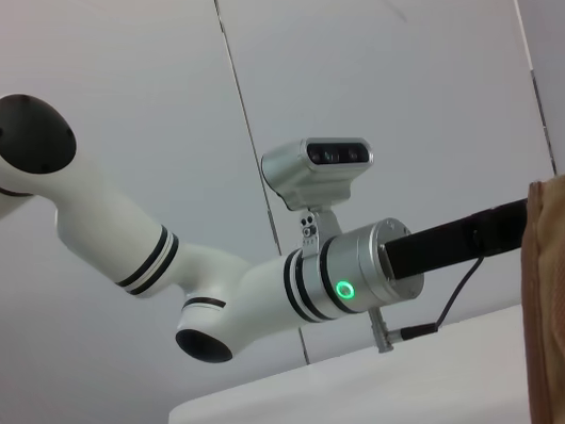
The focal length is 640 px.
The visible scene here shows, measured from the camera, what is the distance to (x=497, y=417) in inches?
25.06

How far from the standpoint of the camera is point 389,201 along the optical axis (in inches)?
35.17

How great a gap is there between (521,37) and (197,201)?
49.8cm

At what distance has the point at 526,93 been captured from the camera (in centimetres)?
90.1

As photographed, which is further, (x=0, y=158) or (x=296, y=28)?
(x=296, y=28)

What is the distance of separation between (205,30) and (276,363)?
459mm

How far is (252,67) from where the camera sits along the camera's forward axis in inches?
33.78

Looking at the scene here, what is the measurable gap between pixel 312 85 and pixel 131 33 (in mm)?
246

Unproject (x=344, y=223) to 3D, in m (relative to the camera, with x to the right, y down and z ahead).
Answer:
(0.086, 0.015, 0.889)

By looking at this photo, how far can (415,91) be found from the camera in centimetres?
88.5

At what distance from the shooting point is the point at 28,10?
32.36 inches

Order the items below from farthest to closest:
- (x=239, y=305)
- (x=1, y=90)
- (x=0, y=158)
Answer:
(x=1, y=90), (x=239, y=305), (x=0, y=158)

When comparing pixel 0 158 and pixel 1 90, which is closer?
pixel 0 158

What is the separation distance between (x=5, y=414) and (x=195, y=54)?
53.2cm

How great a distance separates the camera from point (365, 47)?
87.2 cm

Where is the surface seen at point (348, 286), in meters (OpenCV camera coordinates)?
(0.050, 0.056, 0.489)

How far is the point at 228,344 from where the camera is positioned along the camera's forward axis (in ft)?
1.855

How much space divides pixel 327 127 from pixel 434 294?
0.920 feet

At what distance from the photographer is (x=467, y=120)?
896 mm

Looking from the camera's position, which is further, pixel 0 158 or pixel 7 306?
pixel 7 306

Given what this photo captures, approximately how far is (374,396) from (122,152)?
441 mm

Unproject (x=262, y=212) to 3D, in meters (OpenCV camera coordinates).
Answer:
(-0.027, 0.001, 0.873)

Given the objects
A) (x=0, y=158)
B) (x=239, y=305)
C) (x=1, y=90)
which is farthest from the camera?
(x=1, y=90)
